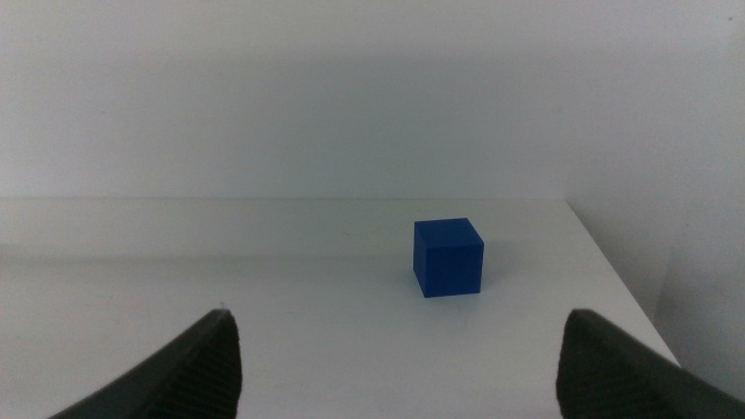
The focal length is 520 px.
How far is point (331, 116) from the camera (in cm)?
60.8
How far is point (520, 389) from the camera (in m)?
0.36
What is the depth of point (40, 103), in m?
0.61
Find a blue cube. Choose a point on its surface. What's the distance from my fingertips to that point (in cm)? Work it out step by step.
Where the fingertips would meet: at (397, 354), depth ≈ 11.9 cm
Blue cube: at (448, 243), depth ≈ 43.9 cm
Forward = object depth - fingertip depth = 43.9 - 11.9 = 32.0 cm
Right of the fingertips ≈ 6.3 cm
Down from the fingertips ≈ -0.6 cm
Straight-line distance = √(forward² + right² + down²) = √(32.0² + 6.3² + (-0.6)²) = 32.6 cm
